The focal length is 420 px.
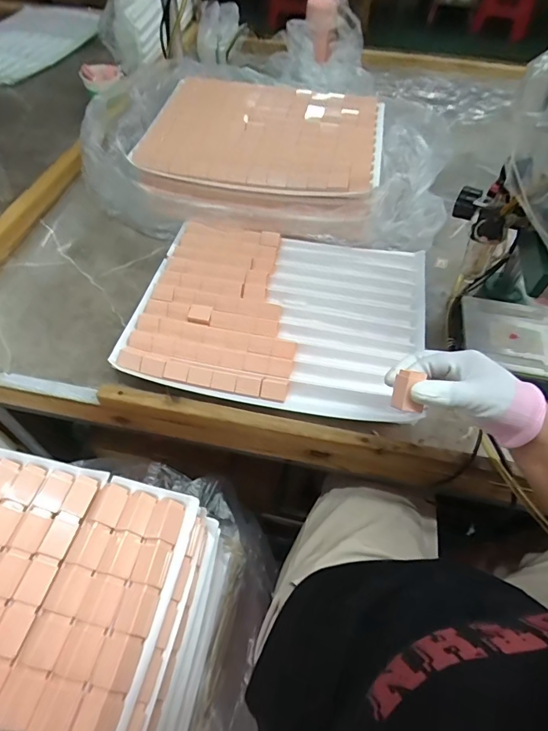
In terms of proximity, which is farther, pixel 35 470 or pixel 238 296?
pixel 238 296

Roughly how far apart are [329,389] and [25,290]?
46.6 centimetres

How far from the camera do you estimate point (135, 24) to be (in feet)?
3.02

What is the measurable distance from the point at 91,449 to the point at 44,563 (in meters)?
0.56

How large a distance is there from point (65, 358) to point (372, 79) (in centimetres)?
93.3

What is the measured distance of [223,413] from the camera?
1.636ft

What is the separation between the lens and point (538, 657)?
0.23m

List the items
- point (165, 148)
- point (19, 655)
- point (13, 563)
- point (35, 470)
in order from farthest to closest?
point (165, 148), point (35, 470), point (13, 563), point (19, 655)

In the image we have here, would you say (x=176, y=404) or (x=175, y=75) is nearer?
(x=176, y=404)

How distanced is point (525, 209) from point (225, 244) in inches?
15.37

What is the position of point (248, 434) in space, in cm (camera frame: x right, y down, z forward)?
(-3.1, 8.4, 50.6)

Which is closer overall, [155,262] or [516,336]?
[516,336]

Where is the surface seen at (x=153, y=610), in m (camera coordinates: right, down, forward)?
(-0.103, 0.209, 0.357)

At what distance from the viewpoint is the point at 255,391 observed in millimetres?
503

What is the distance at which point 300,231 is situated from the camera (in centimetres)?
66.0

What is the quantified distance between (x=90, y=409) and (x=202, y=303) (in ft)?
0.67

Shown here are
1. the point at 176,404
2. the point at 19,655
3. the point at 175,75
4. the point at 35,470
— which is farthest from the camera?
the point at 175,75

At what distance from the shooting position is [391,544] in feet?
1.68

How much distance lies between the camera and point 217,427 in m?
0.51

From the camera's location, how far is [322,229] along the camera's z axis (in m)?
0.66

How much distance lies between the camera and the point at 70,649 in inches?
13.10

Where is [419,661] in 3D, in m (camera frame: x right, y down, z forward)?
(0.082, 0.167, 0.236)

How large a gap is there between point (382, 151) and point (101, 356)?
20.96 inches
